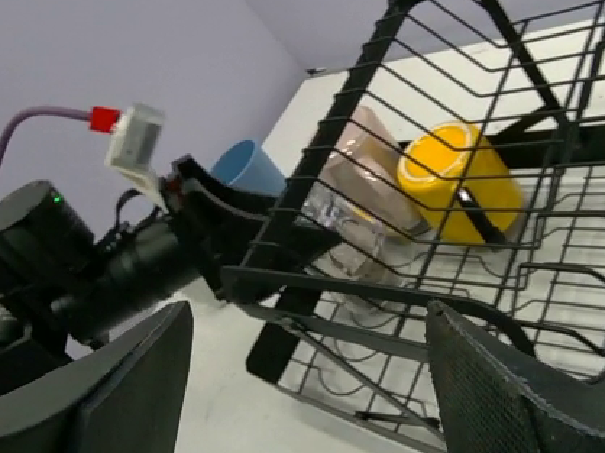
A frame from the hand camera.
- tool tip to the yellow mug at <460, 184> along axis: 9.1 in
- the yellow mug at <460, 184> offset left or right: 4.7 in to the right
